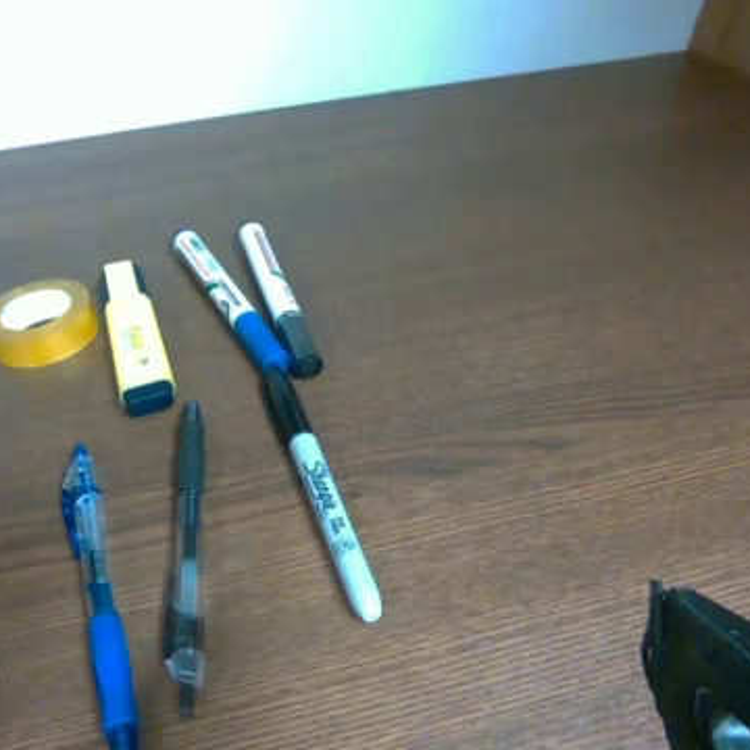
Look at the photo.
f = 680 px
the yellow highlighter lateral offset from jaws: left: 8.4 cm
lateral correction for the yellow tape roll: left
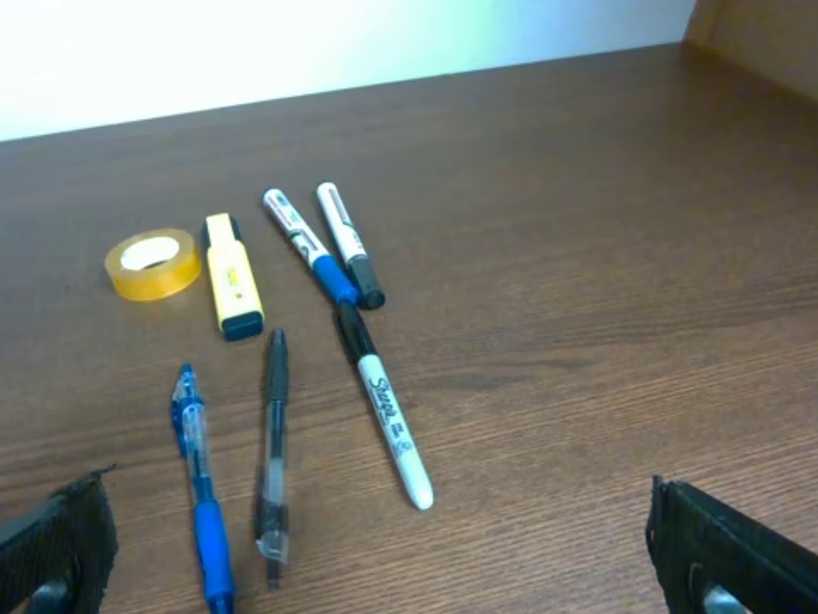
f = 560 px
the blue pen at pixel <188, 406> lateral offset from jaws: left: 10.0 cm
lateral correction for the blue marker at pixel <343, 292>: left
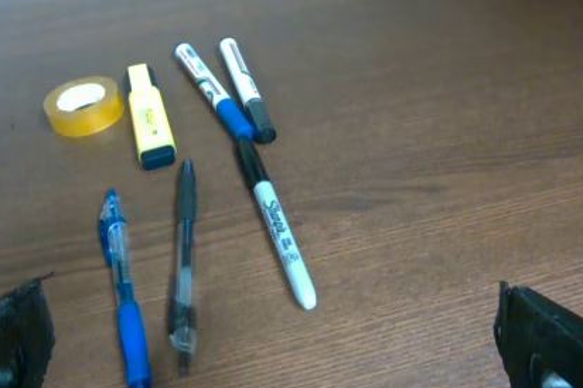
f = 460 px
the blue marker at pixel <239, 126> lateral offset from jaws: left: 2.9 cm
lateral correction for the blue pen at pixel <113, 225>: left
